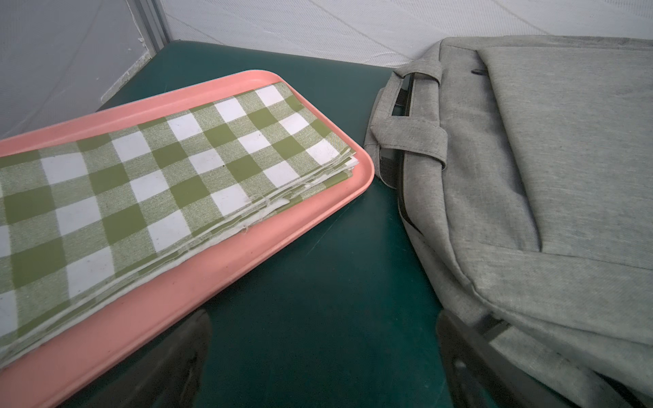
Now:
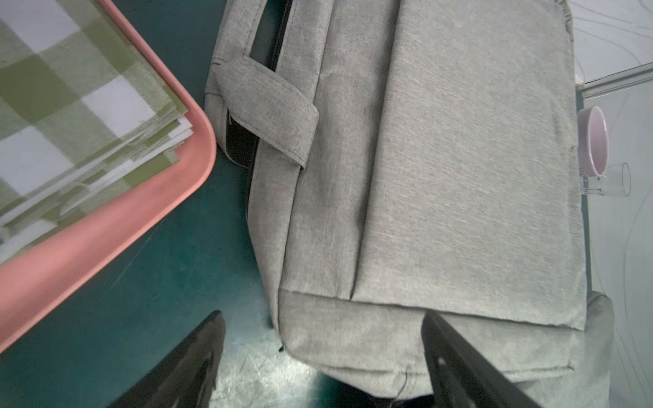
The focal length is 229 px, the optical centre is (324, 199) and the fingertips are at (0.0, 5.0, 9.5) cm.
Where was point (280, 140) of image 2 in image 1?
[422, 148]
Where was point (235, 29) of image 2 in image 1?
[380, 113]
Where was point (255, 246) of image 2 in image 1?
[416, 217]
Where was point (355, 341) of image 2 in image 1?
[572, 287]
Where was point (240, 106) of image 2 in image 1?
[390, 138]
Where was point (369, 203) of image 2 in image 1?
[521, 172]
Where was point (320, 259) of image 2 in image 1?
[485, 218]
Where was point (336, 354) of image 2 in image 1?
[550, 299]
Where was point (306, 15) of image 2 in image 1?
[422, 100]
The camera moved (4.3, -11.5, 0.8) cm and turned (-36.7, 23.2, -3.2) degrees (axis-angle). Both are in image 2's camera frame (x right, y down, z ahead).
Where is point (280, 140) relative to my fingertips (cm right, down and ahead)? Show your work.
In image 1: (422, 148)
Lens distortion: small
Corrected for the turn = (422, 148) rotated by (36.7, -23.2, 3.2) degrees = (349, -41)
Disparity in y = -41 - 140 = -181 px
Pixels from centre = -41 - 199 = -240 px
Depth = (focal length * move down - pixels from centre * move ahead) / disparity = (229 * (-11.5) - (-240) * 0.8) / (-181) = (-2633.5 - (-192)) / (-181) = -2441.5 / (-181) = 13.5 cm
Right of the camera ≈ -2.6 cm
Down from the camera ≈ -3.3 cm
From the fingertips = (right, down, depth) - fingertips = (-2.6, -3.3, 13.5) - (0.0, 5.0, 9.5) = (-2.6, -8.3, 4.0) cm
Between the fingers? no
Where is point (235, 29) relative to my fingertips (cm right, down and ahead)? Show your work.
In image 1: (380, 113)
Lens distortion: small
Corrected for the turn = (380, 113) rotated by (36.7, -23.2, 3.2) degrees = (302, -145)
Disparity in y = -145 - 29 = -174 px
Pixels from centre = -145 - 199 = -344 px
Depth = (focal length * move down - pixels from centre * move ahead) / disparity = (229 * (-11.5) - (-344) * 0.8) / (-174) = (-2633.5 - (-275.2)) / (-174) = -2358.3 / (-174) = 13.6 cm
Right of the camera ≈ -5.3 cm
Down from the camera ≈ -9.5 cm
From the fingertips = (right, down, depth) - fingertips = (-5.3, -9.5, 13.6) - (0.0, 5.0, 9.5) = (-5.3, -14.5, 4.1) cm
Between the fingers? no
